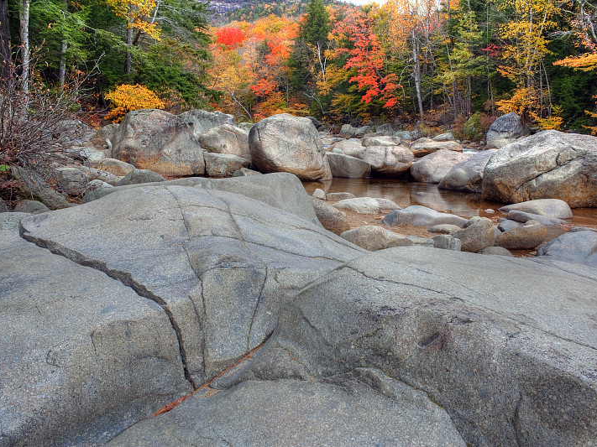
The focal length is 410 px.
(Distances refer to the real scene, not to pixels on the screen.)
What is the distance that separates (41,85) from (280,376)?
20.8 ft

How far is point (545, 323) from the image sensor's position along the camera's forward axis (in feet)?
5.87

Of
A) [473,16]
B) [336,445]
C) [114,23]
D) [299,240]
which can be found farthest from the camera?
[473,16]

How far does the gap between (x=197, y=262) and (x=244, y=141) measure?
41.8 ft

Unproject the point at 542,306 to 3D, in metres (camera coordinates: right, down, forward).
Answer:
(1.21, 0.41, 2.00)

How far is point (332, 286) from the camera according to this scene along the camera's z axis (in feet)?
7.26

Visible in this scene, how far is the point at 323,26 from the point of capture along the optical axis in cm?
3593

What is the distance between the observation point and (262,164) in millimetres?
12678

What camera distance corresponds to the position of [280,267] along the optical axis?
8.50 ft

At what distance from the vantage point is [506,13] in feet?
77.6

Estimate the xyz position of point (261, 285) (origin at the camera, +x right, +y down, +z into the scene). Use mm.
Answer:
(-218, 368, 2418)

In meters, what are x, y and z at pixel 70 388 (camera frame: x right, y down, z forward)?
(-0.95, 0.69, 1.72)

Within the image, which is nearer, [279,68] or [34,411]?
[34,411]

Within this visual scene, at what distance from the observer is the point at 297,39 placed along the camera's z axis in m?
36.4

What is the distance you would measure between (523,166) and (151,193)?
923 cm

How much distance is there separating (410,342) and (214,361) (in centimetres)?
101

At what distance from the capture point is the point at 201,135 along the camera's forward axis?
1501 centimetres

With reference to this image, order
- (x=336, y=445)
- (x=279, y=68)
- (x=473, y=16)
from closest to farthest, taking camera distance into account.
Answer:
(x=336, y=445), (x=473, y=16), (x=279, y=68)

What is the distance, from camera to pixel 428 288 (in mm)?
2082

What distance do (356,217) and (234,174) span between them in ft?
14.2

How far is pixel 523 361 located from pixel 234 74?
106ft

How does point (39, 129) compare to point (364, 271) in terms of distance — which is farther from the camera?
point (39, 129)

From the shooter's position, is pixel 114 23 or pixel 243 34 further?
pixel 243 34
